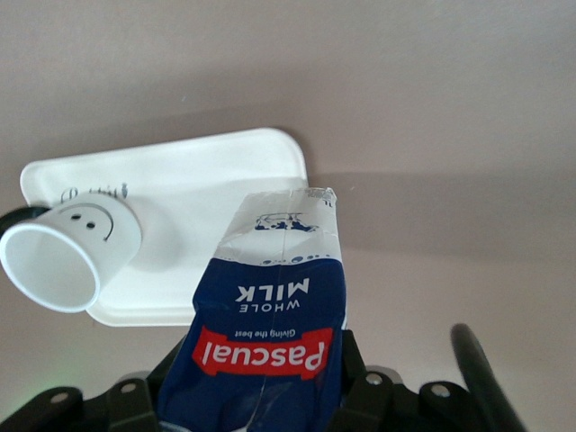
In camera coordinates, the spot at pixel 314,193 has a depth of 26 centimeters.
